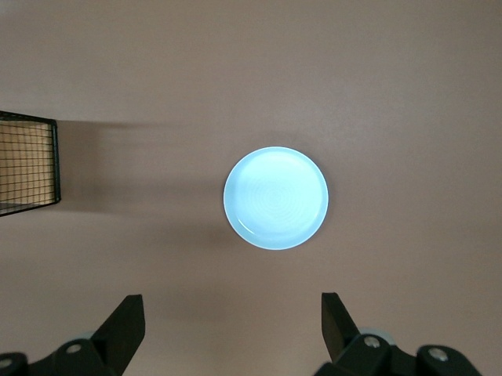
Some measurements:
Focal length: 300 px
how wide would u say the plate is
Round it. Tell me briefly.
Somewhere near 0.18 m.
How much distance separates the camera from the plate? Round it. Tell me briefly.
0.55 m from the camera.
